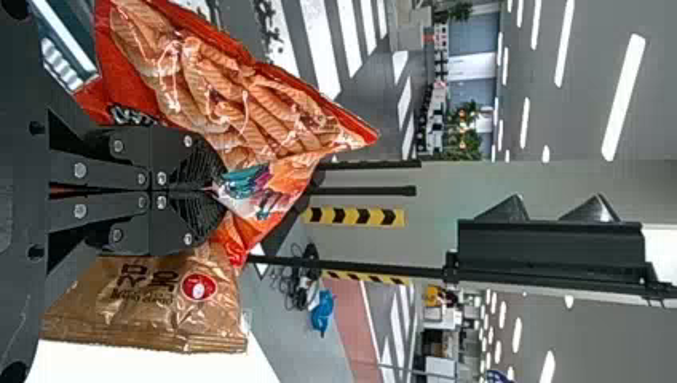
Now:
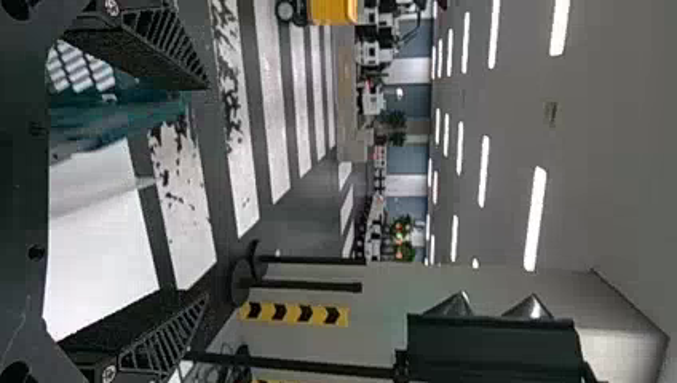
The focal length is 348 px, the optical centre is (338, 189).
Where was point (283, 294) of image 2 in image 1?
[341, 200]
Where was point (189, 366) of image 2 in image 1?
[264, 267]
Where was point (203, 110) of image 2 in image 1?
[237, 25]
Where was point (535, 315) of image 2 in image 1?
[599, 217]
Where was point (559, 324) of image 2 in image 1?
[624, 227]
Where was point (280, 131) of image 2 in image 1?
[322, 29]
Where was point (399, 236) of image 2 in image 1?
[463, 125]
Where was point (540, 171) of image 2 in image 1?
[637, 41]
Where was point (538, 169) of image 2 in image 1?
[635, 39]
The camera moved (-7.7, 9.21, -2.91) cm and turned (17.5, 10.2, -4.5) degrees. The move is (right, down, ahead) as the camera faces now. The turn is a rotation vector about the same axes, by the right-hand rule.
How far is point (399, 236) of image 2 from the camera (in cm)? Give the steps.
Same point in image 1: (463, 125)
Lens distortion: small
Corrected for the turn = (463, 125) rotated by (-17.5, -10.2, 4.5) degrees = (396, 240)
Disparity in y = 240 - 236 = 4 px, too small to triangulate
Estimated depth ≈ 1101.2 cm
